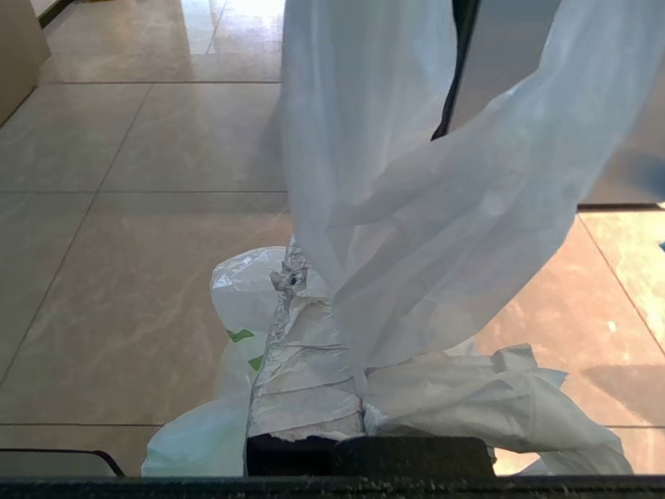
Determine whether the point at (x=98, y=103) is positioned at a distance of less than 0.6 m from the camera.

No

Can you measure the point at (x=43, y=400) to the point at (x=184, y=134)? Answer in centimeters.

Around 84.7 cm.

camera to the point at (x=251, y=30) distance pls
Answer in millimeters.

It's roughly 1920 mm from the lens.

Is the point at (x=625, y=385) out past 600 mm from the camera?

Yes

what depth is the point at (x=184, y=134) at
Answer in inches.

Around 52.3 in.

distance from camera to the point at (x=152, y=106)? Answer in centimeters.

Somewhere near 143.5 cm.

